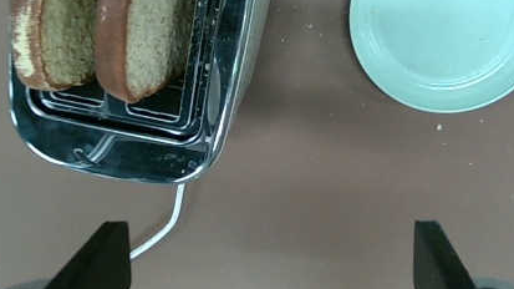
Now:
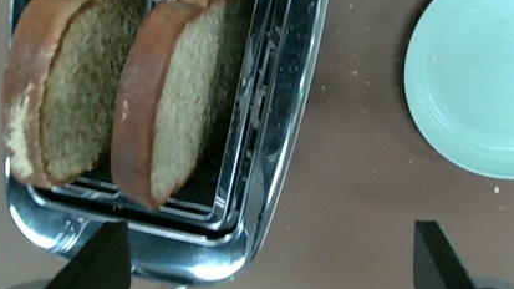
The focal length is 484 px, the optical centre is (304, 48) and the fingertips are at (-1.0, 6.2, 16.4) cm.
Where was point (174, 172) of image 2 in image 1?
[146, 76]
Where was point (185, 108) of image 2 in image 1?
[152, 22]
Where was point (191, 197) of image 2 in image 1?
[162, 109]
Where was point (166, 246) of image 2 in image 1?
[143, 148]
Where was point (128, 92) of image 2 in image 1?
out of view
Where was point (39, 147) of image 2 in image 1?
[38, 49]
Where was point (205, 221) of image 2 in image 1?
[173, 124]
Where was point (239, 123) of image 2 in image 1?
[197, 39]
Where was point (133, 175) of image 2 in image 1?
[112, 67]
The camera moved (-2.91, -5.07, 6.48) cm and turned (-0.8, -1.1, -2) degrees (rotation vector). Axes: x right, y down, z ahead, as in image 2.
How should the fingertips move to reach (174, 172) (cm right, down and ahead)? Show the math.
Match in image 1: (146, 76)
Lens distortion: small
Without the rotation = (146, 76) rotated by (0.8, 1.1, 2) degrees = (156, 64)
Shift in y = 64 - 172 = -108 px
Pixels from centre = 64 - 48 = 16 px
Depth = (focal length * move down - pixels from centre * move ahead) / shift = (484 * (-5.07) - 16 * 6.48) / (-108) = (-2453.88 - 103.68) / (-108) = -2557.56 / (-108) = 23.7 cm
Right of the camera = (x - centre x) * depth / focal length = (174 - 304) * 23.7 / 484 = -6.4 cm
Down from the camera = (y - centre y) * depth / focal length = (172 - 48) * 23.7 / 484 = 6.1 cm
Offset = (right, down, depth) - fingertips = (-6.4, 6.1, 23.7) - (-1.0, 6.2, 16.4) = (-5.4, -0.1, 7.3) cm
If I closed now, would that point be between the fingertips? no
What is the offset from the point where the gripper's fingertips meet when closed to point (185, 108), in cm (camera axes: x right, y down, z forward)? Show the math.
Match in image 1: (152, 22)
Lens distortion: small
Without the rotation = (152, 22) rotated by (0.8, 1.1, 2) degrees = (163, 10)
Shift in y = 10 - 108 = -98 px
Pixels from centre = 10 - 48 = -38 px
Depth = (focal length * move down - pixels from centre * move ahead) / shift = (484 * (-5.07) - (-38) * 6.48) / (-98) = (-2453.88 - (-246.24)) / (-98) = -2207.64 / (-98) = 22.5 cm
Right of the camera = (x - centre x) * depth / focal length = (185 - 304) * 22.5 / 484 = -5.5 cm
Down from the camera = (y - centre y) * depth / focal length = (108 - 48) * 22.5 / 484 = 2.8 cm
Offset = (right, down, depth) - fingertips = (-5.5, 2.8, 22.5) - (-1.0, 6.2, 16.4) = (-4.5, -3.4, 6.1) cm
If I closed now, would that point be between the fingertips? no
